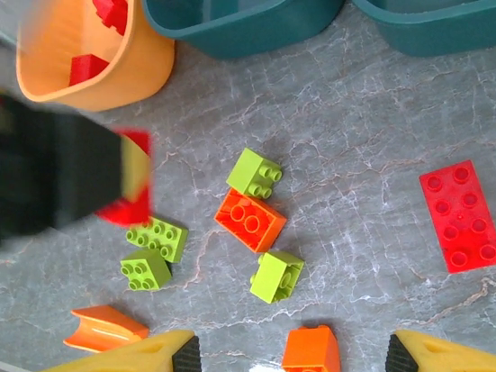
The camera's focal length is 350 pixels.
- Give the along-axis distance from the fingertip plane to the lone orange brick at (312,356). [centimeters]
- 10.0 cm along the approach axis.
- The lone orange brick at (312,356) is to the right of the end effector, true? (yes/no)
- yes
